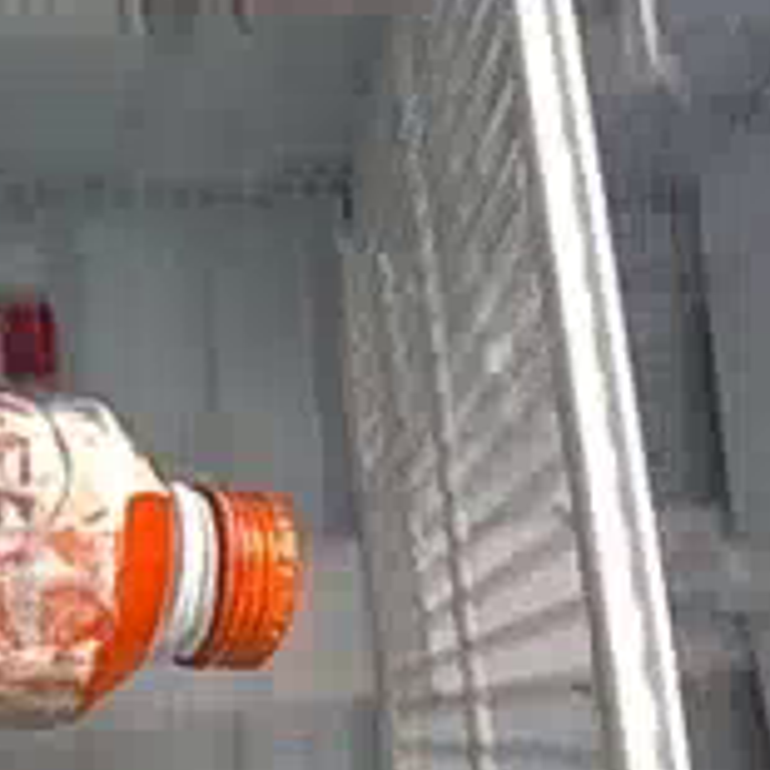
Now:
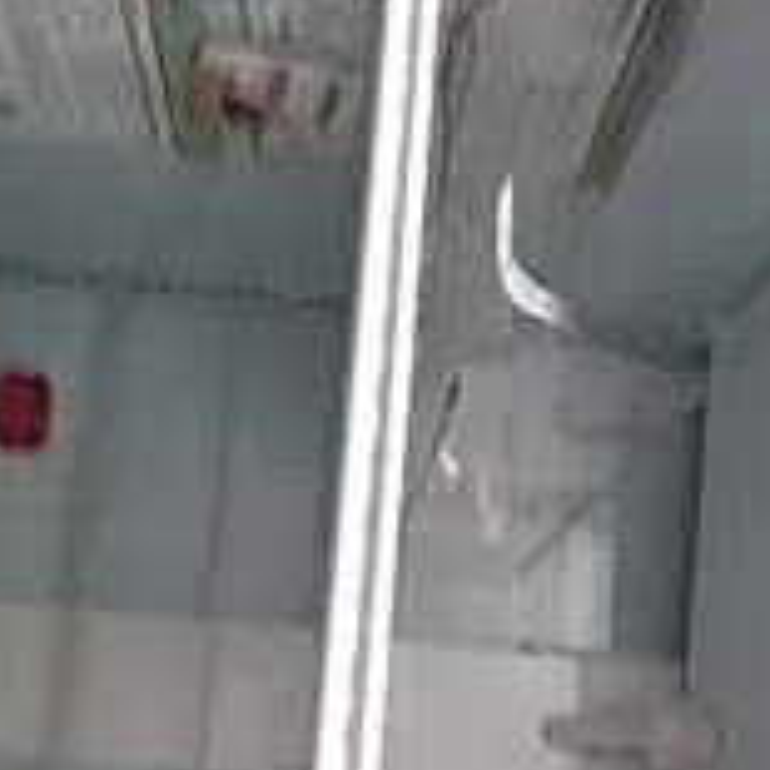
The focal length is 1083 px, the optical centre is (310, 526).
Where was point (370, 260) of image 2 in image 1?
[524, 55]
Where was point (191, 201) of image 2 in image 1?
[160, 88]
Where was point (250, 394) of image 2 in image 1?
[234, 301]
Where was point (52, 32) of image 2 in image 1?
out of view
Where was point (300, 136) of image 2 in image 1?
out of view
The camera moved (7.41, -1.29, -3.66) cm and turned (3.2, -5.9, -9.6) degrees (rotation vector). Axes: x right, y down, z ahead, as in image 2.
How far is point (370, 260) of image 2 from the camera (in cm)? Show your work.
Match in image 1: (524, 55)
Lens distortion: small
Corrected for the turn = (524, 55) rotated by (-3.2, 5.9, 9.6) degrees = (708, 164)
Disparity in x = 708 - 370 = 338 px
Pixels from centre = 708 - 310 = 398 px
Depth = (focal length * move right - pixels from centre * move ahead) / disparity = (1083 * 7.41 - 398 * (-3.66)) / 338 = (8025.03 - (-1456.68)) / 338 = 9481.71 / 338 = 28.1 cm
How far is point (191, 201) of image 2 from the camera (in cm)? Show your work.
Match in image 1: (160, 88)
Lens distortion: small
Corrected for the turn = (160, 88) rotated by (-3.2, 5.9, 9.6) degrees = (342, 150)
Disparity in x = 342 - 191 = 151 px
Pixels from centre = 342 - 310 = 32 px
Depth = (focal length * move right - pixels from centre * move ahead) / disparity = (1083 * 7.41 - 32 * (-3.66)) / 151 = (8025.03 - (-117.12)) / 151 = 8142.15 / 151 = 53.9 cm
